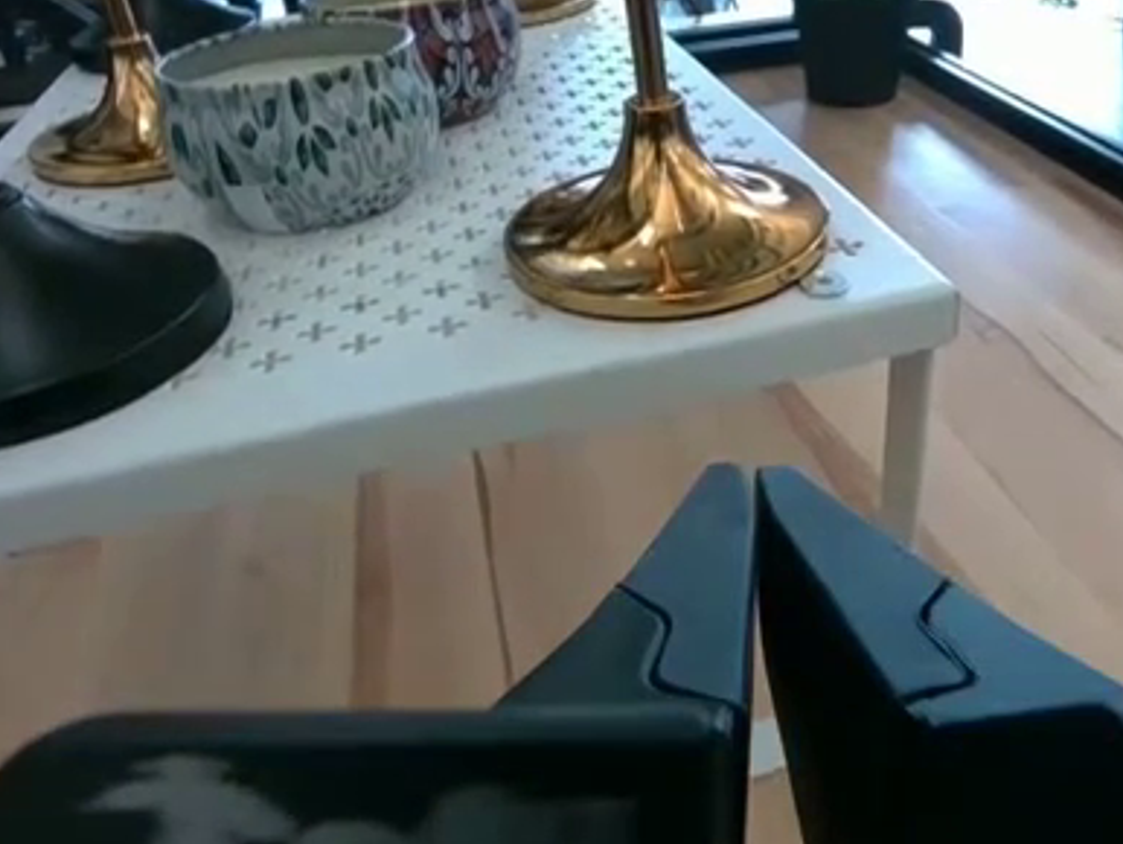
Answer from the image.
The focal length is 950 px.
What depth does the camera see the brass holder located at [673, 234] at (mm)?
174
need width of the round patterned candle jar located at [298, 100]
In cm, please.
5.8
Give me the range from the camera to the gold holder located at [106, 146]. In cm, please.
25.6
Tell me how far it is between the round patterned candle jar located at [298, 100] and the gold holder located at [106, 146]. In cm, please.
10.0
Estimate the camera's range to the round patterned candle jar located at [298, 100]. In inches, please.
7.7
